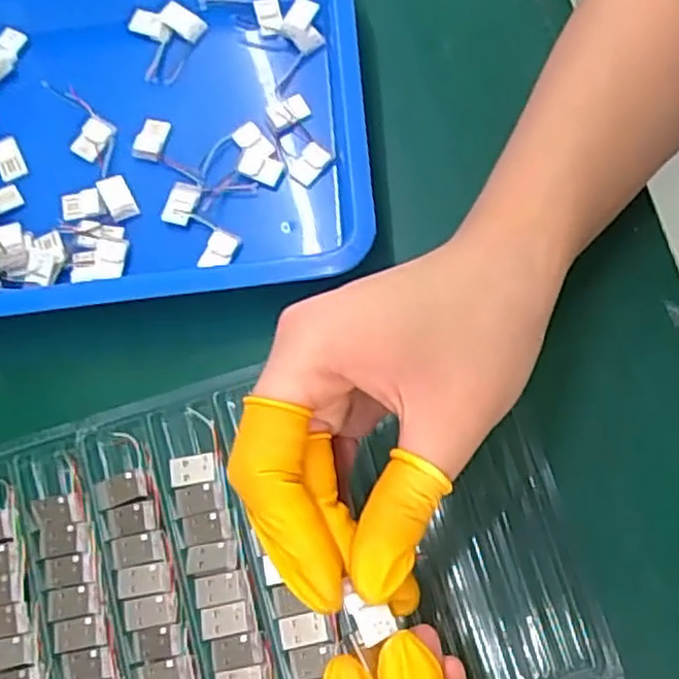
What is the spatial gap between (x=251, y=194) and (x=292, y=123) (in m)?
0.04

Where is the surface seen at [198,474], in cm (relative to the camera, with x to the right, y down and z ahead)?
(-5.6, 5.6, 29.2)

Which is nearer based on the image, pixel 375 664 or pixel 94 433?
pixel 375 664

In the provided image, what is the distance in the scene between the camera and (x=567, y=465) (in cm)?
27.1

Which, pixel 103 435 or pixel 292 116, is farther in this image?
pixel 292 116

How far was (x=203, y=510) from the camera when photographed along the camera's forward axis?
0.933ft

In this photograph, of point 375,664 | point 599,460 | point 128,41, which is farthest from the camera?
point 128,41

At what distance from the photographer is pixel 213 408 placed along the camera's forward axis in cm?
30.0

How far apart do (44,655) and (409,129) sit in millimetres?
286

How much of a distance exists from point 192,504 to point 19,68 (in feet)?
0.77

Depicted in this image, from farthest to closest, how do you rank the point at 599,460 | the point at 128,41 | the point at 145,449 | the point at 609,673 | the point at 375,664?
the point at 128,41
the point at 145,449
the point at 599,460
the point at 609,673
the point at 375,664

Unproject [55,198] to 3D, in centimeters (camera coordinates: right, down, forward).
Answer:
(-12.4, -5.9, 35.5)

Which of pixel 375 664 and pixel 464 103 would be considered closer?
pixel 375 664

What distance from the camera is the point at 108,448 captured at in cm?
30.3

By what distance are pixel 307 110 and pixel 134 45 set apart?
95 mm

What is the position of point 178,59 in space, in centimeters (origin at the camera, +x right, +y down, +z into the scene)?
(-7.2, -12.7, 37.4)

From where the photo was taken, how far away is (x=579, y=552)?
0.26 m

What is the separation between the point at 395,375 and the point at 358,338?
1.5 cm

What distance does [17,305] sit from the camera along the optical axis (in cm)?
31.5

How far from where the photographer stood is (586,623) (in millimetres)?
248

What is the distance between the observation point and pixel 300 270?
11.72 inches

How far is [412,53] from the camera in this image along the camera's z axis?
0.36 m

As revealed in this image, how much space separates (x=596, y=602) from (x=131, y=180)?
0.27 metres
